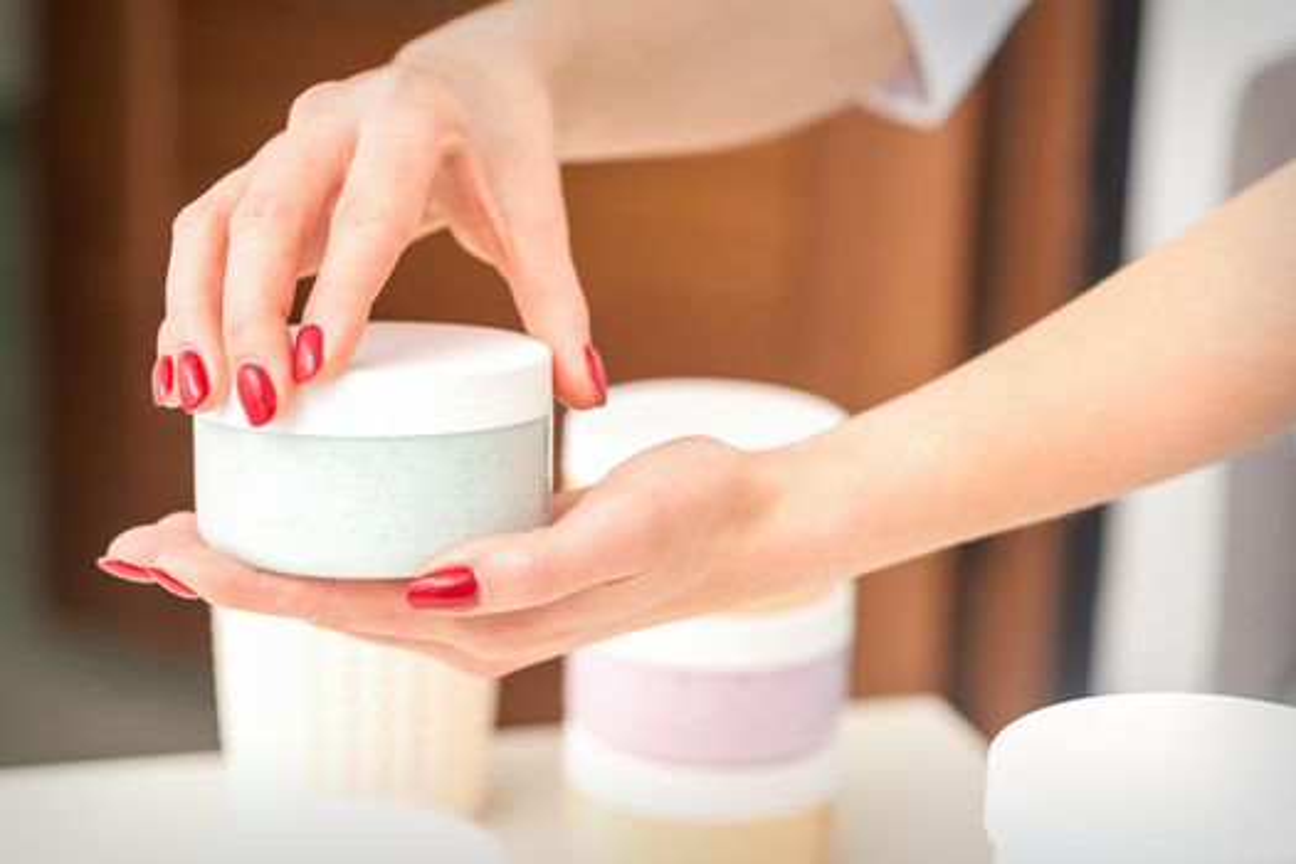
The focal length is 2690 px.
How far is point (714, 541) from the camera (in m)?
0.75
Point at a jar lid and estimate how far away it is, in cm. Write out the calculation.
Position in the image: (418, 386)
Edges: (196, 418), (551, 366)
Size in the image = √((551 − 196)² + (418 − 366)²) = 359 px
Real size ≈ 9.3 cm
Depth = focal length × real size ÷ size in the image = 2690 × 9.3 ÷ 359 = 69.7 cm
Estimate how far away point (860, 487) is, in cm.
75.5
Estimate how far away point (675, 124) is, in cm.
92.7
